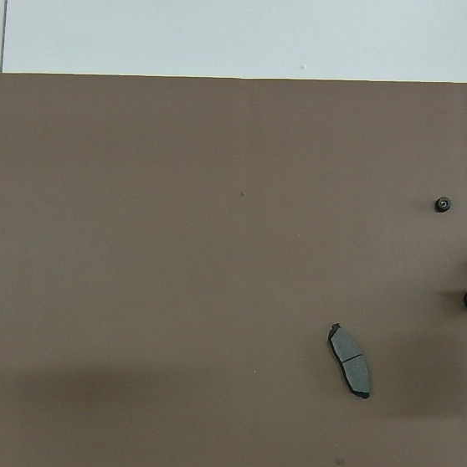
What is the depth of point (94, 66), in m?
0.93
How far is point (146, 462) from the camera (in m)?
0.85
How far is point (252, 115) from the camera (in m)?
0.93
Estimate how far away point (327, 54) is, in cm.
93.9
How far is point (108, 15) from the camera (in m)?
0.95
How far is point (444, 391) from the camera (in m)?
0.86
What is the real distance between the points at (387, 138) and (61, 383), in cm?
63.9
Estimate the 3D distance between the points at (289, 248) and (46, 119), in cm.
44.4
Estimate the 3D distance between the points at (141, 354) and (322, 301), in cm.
28.7
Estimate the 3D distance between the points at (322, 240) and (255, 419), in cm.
29.4
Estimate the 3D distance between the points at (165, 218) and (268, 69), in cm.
29.9
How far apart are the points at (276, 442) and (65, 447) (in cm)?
31.3
